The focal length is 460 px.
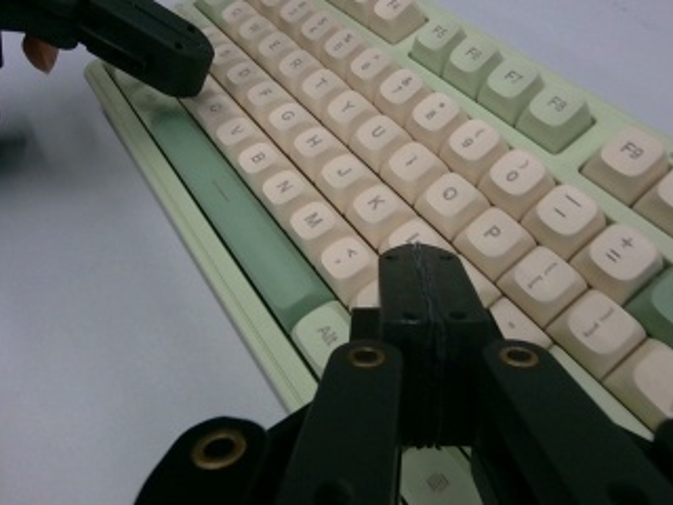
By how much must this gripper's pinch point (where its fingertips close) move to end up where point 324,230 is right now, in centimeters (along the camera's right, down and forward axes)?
(-2.2, -1.4, 3.8)

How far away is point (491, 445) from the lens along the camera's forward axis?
0.063 meters

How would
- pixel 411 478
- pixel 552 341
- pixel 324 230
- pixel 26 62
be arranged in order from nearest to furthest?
1. pixel 411 478
2. pixel 552 341
3. pixel 324 230
4. pixel 26 62

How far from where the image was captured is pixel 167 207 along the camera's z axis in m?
0.176

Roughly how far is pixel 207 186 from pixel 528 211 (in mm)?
112

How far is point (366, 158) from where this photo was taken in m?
0.164

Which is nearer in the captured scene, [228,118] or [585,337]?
[585,337]

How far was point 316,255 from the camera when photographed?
14.7 cm

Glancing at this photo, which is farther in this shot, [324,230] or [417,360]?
[324,230]

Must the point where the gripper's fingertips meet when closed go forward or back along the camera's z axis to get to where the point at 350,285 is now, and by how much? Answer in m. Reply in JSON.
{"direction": "forward", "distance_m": 0.026}

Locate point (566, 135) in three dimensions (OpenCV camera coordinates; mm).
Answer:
(76, -38, 144)

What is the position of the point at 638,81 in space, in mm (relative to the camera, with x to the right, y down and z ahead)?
(126, -72, 180)

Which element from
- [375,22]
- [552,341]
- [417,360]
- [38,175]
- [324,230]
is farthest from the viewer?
[38,175]

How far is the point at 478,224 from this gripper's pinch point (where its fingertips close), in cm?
3.8

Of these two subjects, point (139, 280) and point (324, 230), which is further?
point (139, 280)

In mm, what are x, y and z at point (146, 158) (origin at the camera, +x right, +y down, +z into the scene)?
(-77, -38, 194)

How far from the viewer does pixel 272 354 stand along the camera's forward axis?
0.134 metres

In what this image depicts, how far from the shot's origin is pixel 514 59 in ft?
0.513

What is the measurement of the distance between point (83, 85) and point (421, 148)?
223 mm

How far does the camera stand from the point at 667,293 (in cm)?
10.9

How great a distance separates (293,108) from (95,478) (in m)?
0.146

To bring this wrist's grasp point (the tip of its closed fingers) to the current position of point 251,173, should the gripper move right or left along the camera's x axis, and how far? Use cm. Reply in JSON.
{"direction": "left", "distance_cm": 4.9}

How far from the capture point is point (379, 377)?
62mm

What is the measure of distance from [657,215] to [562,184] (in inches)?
1.10

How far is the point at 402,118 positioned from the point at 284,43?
0.230 feet

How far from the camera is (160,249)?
197 millimetres

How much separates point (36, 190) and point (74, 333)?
0.092m
